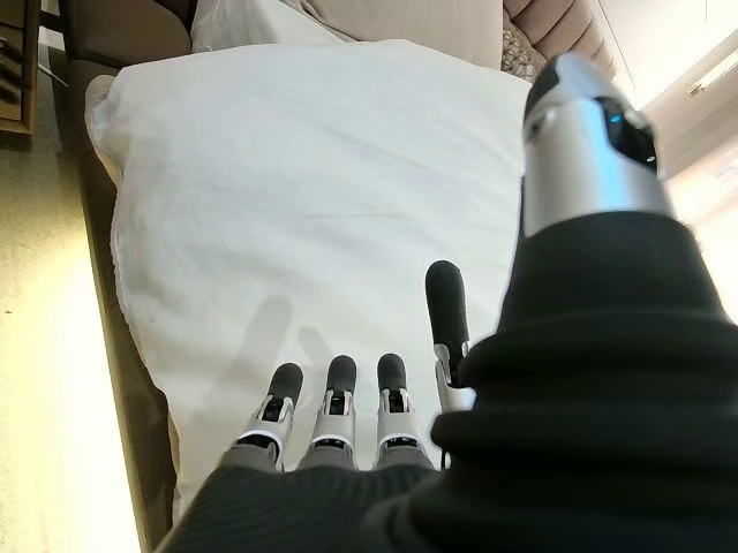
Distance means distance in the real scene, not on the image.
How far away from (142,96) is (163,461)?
30.9 centimetres

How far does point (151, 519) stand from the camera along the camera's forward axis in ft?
0.921

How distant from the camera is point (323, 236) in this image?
0.252 m

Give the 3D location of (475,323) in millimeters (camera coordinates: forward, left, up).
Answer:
(249, -75, -28)

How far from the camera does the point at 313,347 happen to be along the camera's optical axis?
220mm

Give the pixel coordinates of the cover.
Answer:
(310, 195)

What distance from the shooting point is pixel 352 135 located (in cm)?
30.5

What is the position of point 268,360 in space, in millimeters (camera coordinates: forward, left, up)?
(214, 60, -47)

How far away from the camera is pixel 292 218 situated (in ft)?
0.830

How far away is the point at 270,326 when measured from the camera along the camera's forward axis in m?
0.223

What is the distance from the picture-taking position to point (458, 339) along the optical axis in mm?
112

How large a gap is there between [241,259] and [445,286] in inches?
6.54

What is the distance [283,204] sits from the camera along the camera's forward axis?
0.842 feet
